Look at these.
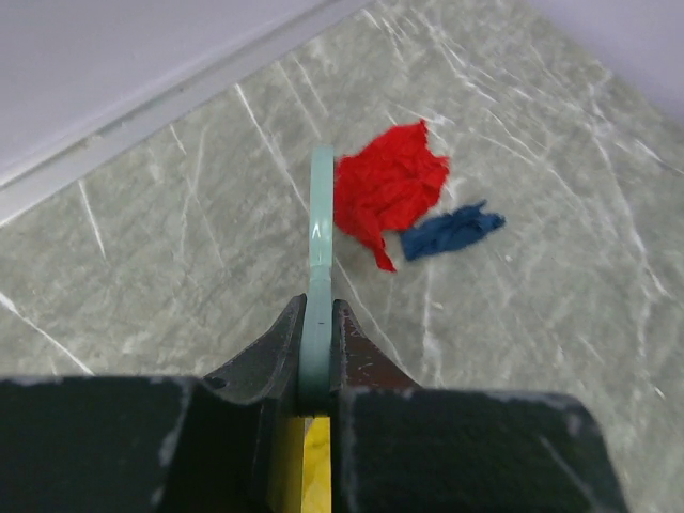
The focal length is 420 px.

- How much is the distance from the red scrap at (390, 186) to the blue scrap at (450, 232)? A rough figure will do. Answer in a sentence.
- The distance from the red scrap at (390, 186) to the blue scrap at (450, 232) is 0.06 meters.
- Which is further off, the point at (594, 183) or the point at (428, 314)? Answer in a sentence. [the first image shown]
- Ranking the point at (594, 183) and the point at (428, 314) by depth, the farther comes out as the point at (594, 183).
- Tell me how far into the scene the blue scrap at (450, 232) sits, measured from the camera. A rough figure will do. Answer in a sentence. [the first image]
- The z-distance from the camera to the blue scrap at (450, 232) is 0.33 meters.
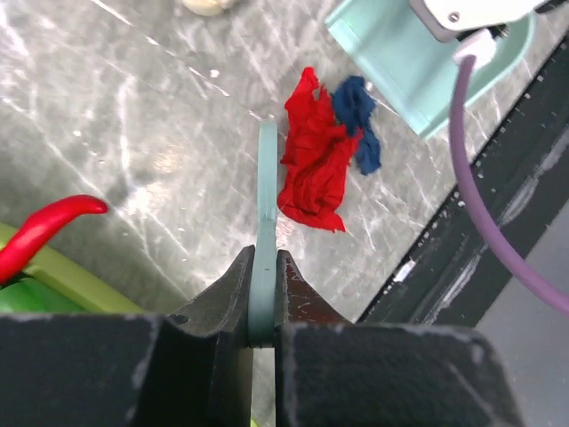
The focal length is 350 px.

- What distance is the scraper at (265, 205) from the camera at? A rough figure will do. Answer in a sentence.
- The scraper at (265, 205) is at a depth of 0.14 meters.
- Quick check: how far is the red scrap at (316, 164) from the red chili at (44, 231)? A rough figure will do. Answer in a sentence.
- The red scrap at (316, 164) and the red chili at (44, 231) sit about 0.21 meters from each other.
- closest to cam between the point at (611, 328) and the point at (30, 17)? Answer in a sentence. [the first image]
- Depth-wise, of the point at (611, 328) and the point at (30, 17), the nearer is the point at (30, 17).
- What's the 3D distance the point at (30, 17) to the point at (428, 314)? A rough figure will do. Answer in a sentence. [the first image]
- The 3D distance between the point at (30, 17) and the point at (428, 314) comes to 0.32 meters.
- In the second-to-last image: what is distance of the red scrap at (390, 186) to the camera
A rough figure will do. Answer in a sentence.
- Seen from the camera, the red scrap at (390, 186) lies at a depth of 0.32 meters.
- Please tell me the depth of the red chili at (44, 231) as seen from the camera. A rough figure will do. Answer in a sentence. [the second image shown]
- Relative to the camera, the red chili at (44, 231) sits at a depth of 0.21 meters.
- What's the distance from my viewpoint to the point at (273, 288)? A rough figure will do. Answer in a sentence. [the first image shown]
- In camera coordinates, the point at (273, 288) has a depth of 0.31 meters.
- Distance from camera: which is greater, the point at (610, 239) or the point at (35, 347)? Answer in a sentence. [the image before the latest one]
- Between the point at (35, 347) and the point at (610, 239), the one that lies farther from the camera is the point at (610, 239).
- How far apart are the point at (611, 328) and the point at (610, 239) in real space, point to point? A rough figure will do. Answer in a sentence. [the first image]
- The segment joining the point at (611, 328) and the point at (610, 239) has a length of 0.08 meters.
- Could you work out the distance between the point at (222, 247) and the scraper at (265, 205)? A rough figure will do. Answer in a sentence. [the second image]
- The Euclidean distance from the point at (222, 247) to the scraper at (265, 205) measures 0.20 meters.
